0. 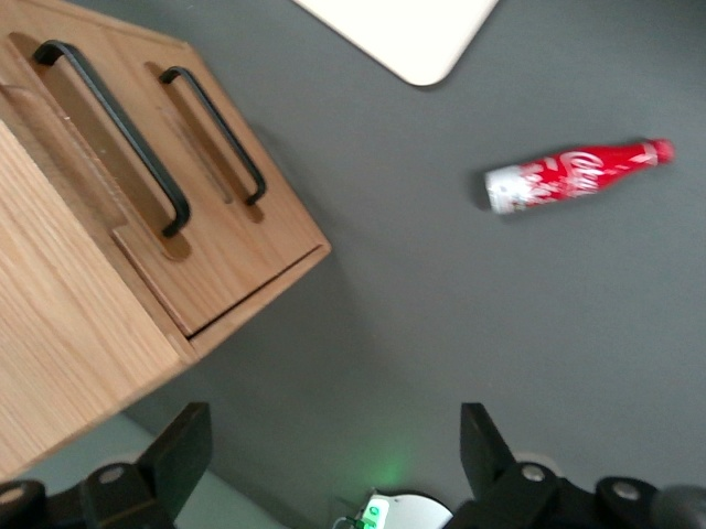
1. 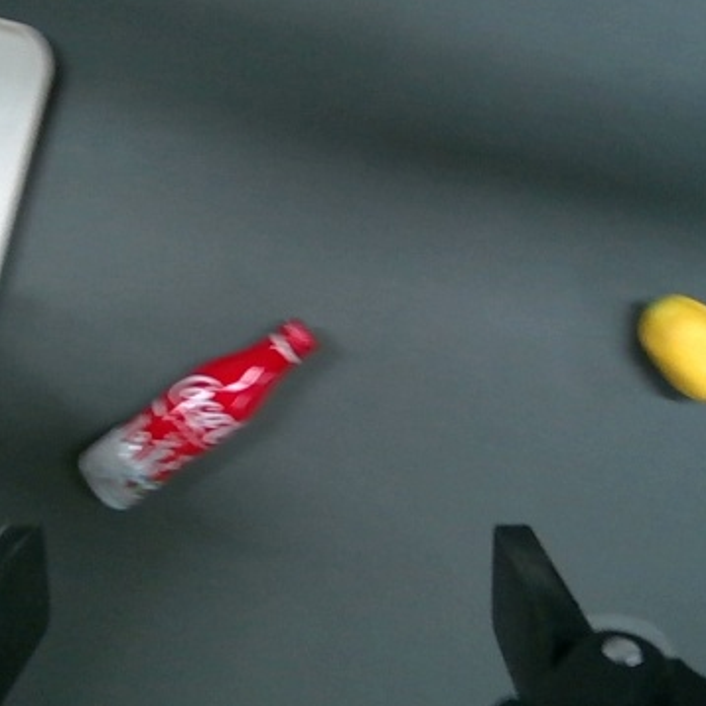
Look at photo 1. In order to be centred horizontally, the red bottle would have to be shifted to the right.
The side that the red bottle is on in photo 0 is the right.
